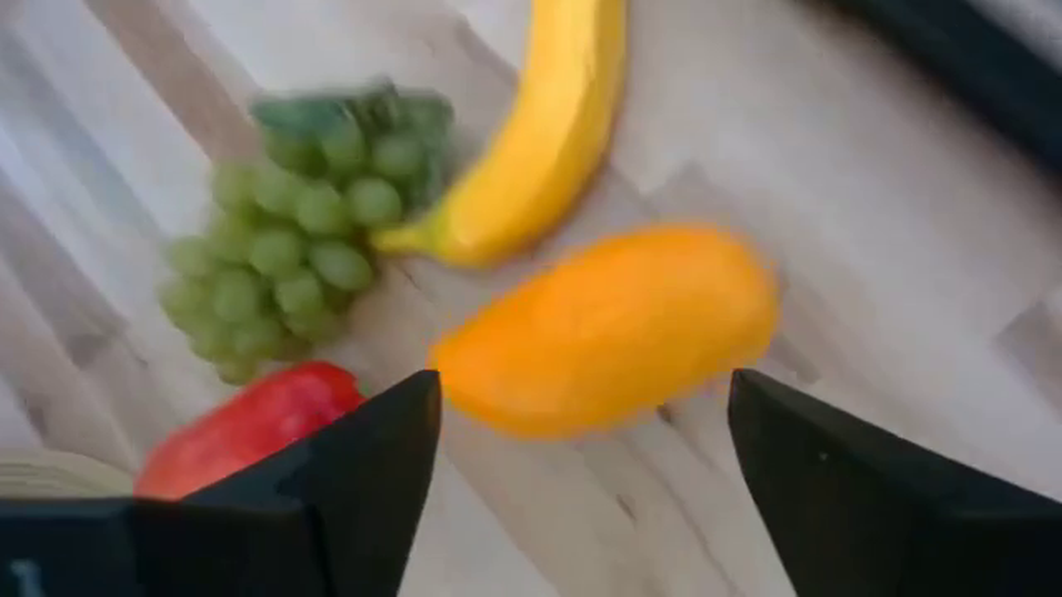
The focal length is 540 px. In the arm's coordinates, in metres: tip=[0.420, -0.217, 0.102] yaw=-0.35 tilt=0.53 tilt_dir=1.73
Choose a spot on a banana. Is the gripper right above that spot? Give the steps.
Banana: pixel (506, 201)
Spot straight below the gripper: (620, 380)
Offset right in the image ≈ -0.042 m
Offset up in the image ≈ 0.063 m
Image right, in the arm's axes = (cos(yaw), sin(yaw)) = (cos(-0.35), sin(-0.35)) = (0.939, -0.343)
Image up, in the arm's axes = (-sin(yaw), cos(yaw)) = (0.343, 0.939)
Move = offset right * image right + offset up * image up = -0.042 * (0.939, -0.343) + 0.063 * (0.343, 0.939) = (-0.018, 0.074) m
New position = tip + move = (0.420, -0.217) + (-0.018, 0.074) = (0.402, -0.143) m
Distance to move = sqrt((-0.018)^2 + 0.074^2) = 0.076 m
Lined up (within 0.02 m)? 0.076 >= 0.02, so no
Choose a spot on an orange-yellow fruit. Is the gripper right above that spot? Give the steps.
Orange-yellow fruit: pixel (647, 315)
Spot straight below the gripper: (620, 380)
Offset right in the image ≈ 0.008 m
Offset up in the image ≈ 0.019 m
Image right, in the arm's axes = (cos(yaw), sin(yaw)) = (cos(-0.35), sin(-0.35)) = (0.939, -0.343)
Image up, in the arm's axes = (-sin(yaw), cos(yaw)) = (0.343, 0.939)
Move = offset right * image right + offset up * image up = 0.008 * (0.939, -0.343) + 0.019 * (0.343, 0.939) = (0.014, 0.015) m
New position = tip + move = (0.420, -0.217) + (0.014, 0.015) = (0.434, -0.202) m
Distance to move = sqrt(0.014^2 + 0.015^2) = 0.021 m
Lined up (within 0.02 m)? 0.021 >= 0.02, so no
